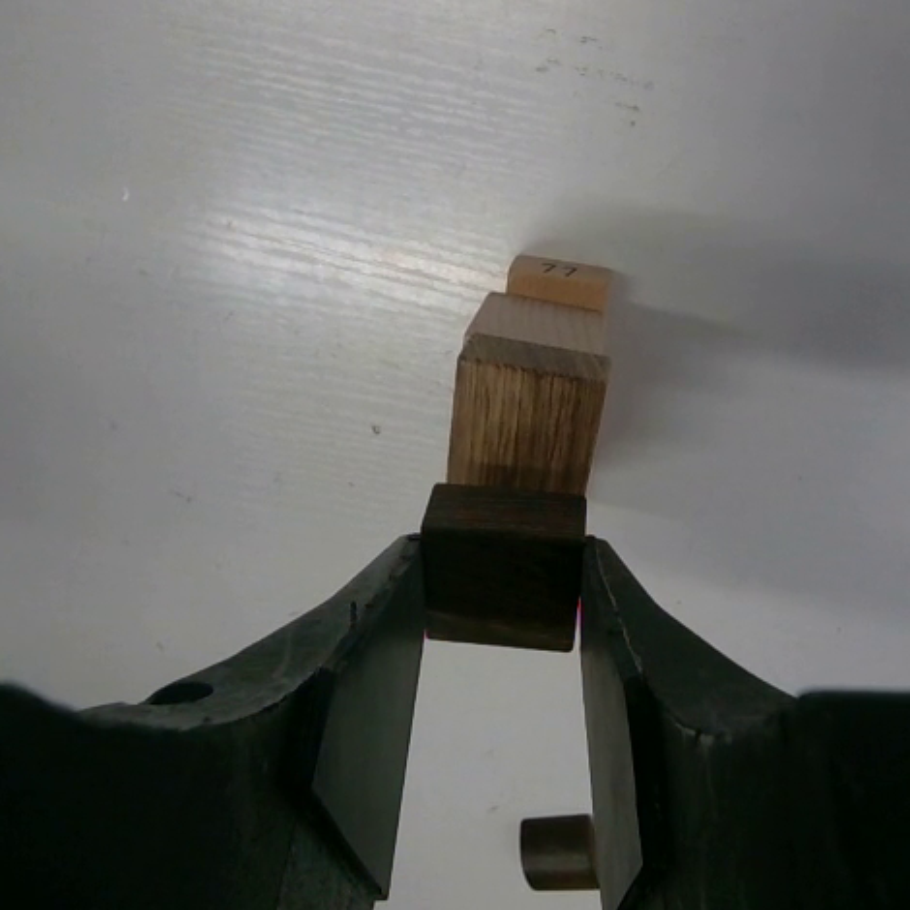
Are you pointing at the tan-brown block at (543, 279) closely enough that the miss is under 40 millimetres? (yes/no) yes
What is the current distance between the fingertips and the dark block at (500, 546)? The fingertips are 10 millimetres from the dark block at (500, 546).
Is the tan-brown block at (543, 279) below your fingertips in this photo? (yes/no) No.
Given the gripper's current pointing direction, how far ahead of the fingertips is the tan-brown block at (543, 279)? Looks like 69 millimetres.
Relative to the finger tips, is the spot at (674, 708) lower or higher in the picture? In the picture, the spot at (674, 708) appears lower than the finger tips.
